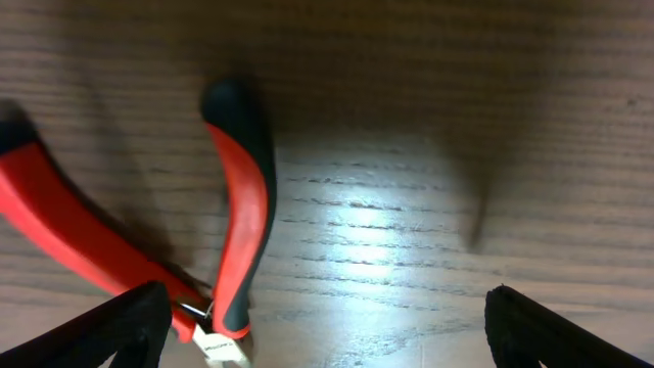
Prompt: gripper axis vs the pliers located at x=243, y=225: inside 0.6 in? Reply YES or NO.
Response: NO.

